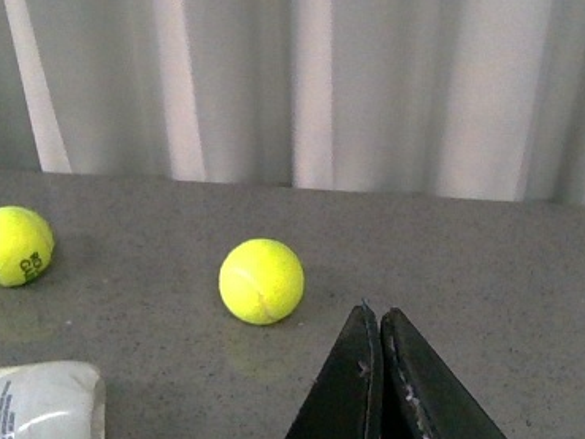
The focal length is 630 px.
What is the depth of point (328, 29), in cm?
60.9
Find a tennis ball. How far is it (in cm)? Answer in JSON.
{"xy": [259, 271], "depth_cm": 48.9}
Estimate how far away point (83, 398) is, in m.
0.376
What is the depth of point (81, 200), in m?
0.685
